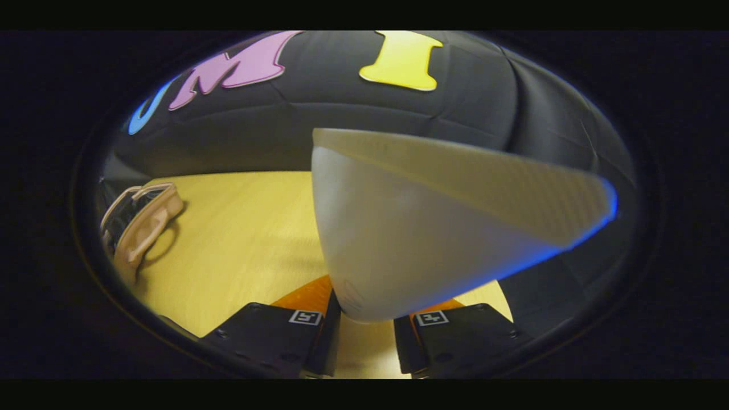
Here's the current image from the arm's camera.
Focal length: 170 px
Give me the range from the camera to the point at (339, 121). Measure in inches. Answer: 11.7
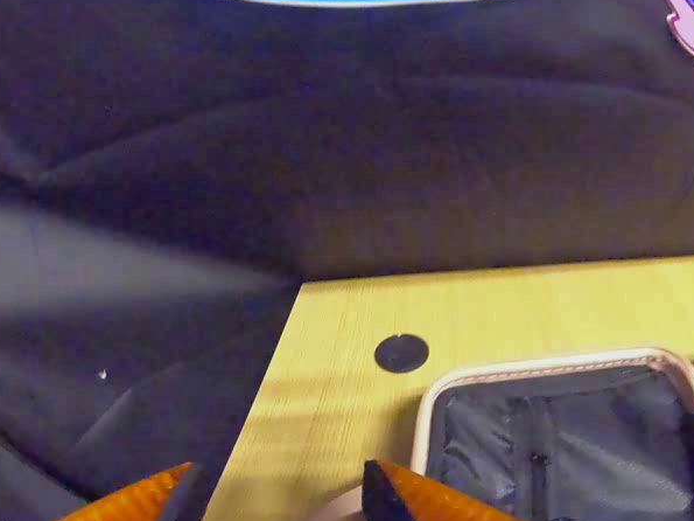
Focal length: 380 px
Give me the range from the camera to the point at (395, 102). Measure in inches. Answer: 9.6
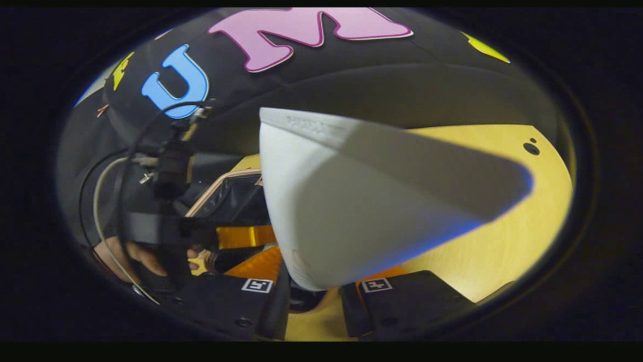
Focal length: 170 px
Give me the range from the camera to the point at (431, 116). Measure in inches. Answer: 11.6
